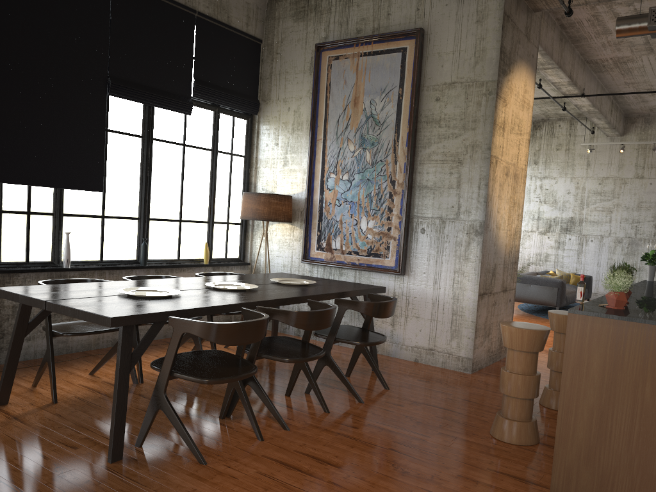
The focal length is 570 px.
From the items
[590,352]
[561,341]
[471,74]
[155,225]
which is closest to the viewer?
[590,352]

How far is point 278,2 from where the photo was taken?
8.50m

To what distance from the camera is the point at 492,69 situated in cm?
667

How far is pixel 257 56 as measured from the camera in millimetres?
8628

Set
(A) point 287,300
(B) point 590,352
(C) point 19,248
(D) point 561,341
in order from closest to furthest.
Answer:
(B) point 590,352 → (A) point 287,300 → (D) point 561,341 → (C) point 19,248

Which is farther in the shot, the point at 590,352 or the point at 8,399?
the point at 8,399

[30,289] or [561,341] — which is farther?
[561,341]

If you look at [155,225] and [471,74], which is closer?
[471,74]

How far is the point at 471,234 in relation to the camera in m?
6.87

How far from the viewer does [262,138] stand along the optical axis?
8739 millimetres

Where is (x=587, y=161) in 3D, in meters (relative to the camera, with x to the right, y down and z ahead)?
(7.50, -2.98, 16.40)

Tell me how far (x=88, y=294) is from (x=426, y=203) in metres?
4.23

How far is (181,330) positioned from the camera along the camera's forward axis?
3936 millimetres

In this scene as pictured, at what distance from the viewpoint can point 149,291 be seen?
501 cm

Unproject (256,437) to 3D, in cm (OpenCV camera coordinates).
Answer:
(-56, 136, 445)

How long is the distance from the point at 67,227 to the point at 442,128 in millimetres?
4616

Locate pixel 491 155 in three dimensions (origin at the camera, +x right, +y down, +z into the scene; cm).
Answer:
(194, -129, 674)

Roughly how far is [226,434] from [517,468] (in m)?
2.23

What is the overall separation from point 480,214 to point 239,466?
14.0 ft

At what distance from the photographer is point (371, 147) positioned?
24.8 feet

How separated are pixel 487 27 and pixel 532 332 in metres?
3.95

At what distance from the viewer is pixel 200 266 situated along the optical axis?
26.3 ft

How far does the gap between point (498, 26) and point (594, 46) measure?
494cm
